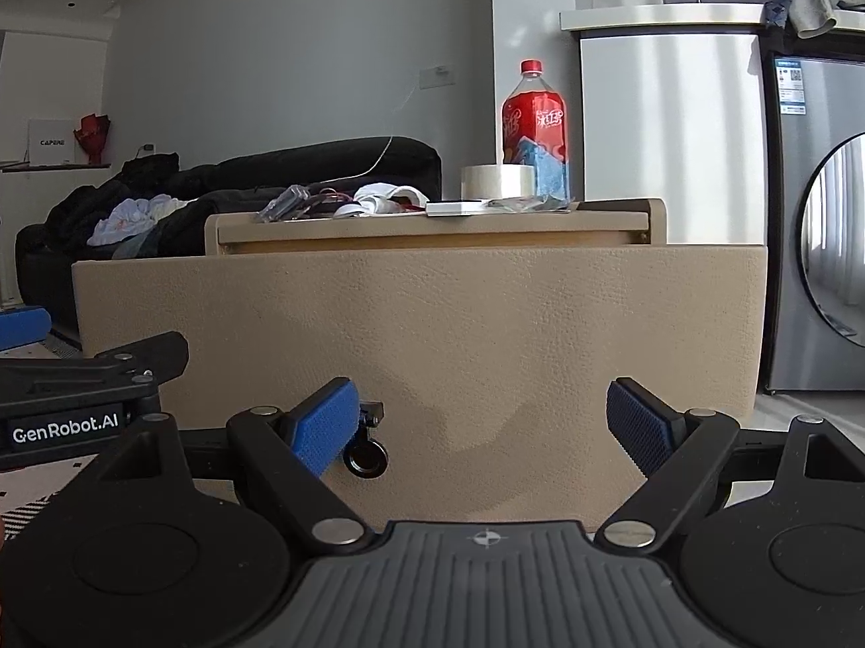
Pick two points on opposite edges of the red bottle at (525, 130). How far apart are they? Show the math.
Physical span ≈ 8.4 cm
Opposite edges: (503, 131), (566, 129)
Apparent span = √((566 - 503)² + (131 - 129)²) = 63 px
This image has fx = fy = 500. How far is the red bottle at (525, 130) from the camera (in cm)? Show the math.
Distance = focal length · physical span / apparent span = 500 · 8.4 / 63 = 66.7 cm
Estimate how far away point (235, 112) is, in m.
2.425
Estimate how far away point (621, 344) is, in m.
0.222
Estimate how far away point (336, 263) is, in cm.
22.1
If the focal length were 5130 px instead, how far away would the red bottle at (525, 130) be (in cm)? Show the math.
Distance = focal length · physical span / apparent span = 5130 · 8.4 / 63 = 684.0 cm
